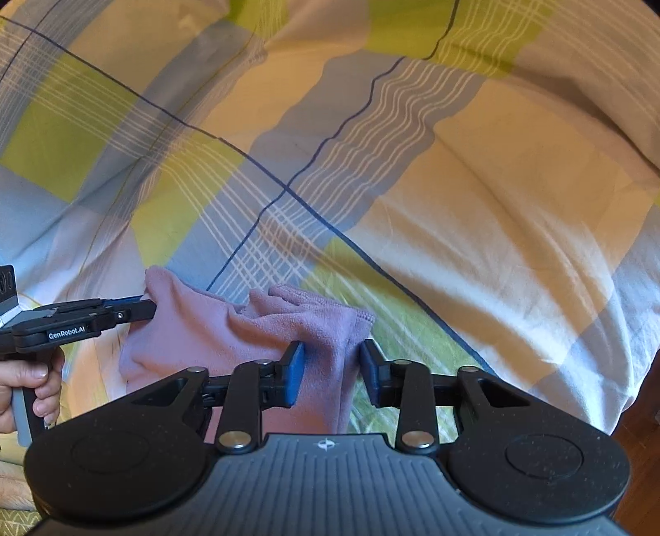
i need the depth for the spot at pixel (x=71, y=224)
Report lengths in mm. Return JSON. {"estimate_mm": 315}
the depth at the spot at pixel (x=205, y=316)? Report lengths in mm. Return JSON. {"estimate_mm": 195}
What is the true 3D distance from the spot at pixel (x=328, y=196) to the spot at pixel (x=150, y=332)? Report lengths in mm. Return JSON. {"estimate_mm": 195}
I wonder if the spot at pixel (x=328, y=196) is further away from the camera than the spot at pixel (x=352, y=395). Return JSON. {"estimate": true}
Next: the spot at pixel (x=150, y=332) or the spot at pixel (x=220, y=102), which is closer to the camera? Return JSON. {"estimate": "spot at pixel (x=150, y=332)"}
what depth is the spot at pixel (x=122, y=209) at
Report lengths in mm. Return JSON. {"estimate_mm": 366}
